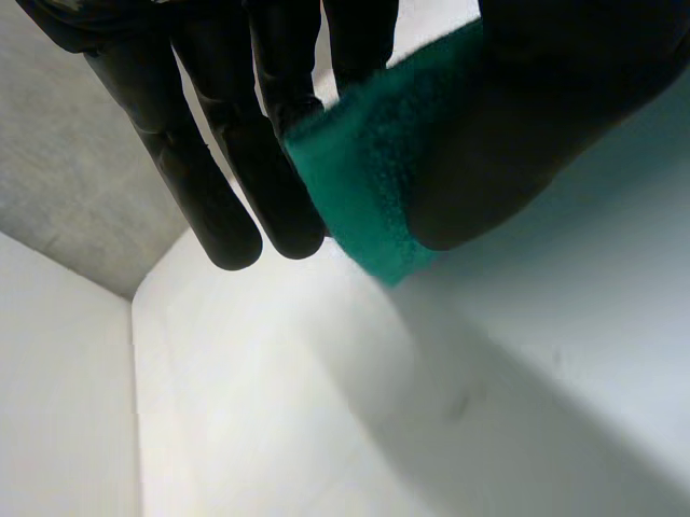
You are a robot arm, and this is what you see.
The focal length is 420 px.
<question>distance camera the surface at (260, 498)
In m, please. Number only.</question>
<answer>0.283</answer>
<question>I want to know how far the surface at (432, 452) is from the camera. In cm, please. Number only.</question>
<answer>22.8</answer>
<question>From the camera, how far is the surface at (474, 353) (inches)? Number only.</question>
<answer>9.7</answer>
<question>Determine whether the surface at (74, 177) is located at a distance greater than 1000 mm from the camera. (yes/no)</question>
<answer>no</answer>
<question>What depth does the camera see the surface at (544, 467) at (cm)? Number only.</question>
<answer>19.3</answer>
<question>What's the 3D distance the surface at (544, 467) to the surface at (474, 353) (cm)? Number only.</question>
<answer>6.9</answer>
